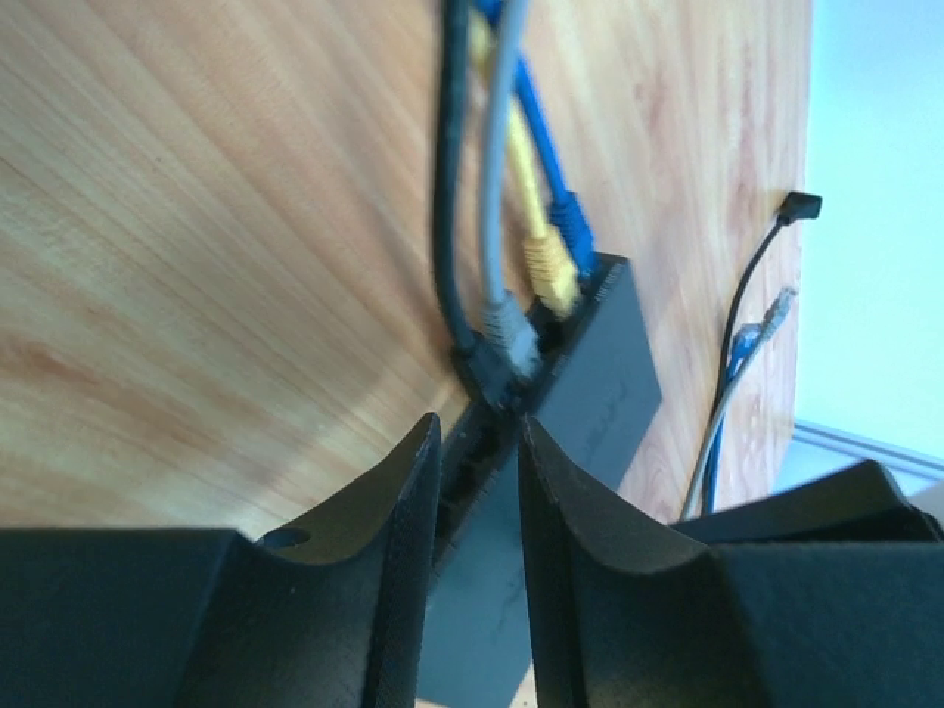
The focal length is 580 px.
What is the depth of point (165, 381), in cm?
11.2
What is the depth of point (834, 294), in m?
0.649
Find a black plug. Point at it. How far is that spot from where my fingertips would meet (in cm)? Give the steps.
Where the fingertips would meet: pixel (477, 437), depth ≈ 14.9 cm
Black plug: pixel (801, 205), depth ≈ 46.2 cm
Forward = object depth − fingertip depth = 46.2 − 14.9 = 31.3 cm
Right of the fingertips ≈ 26.0 cm
Down from the fingertips ≈ -14.4 cm
Total distance = √(forward² + right² + down²) = √(31.3² + 26.0² + (-14.4)²) = 43.2 cm
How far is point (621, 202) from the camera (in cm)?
24.7
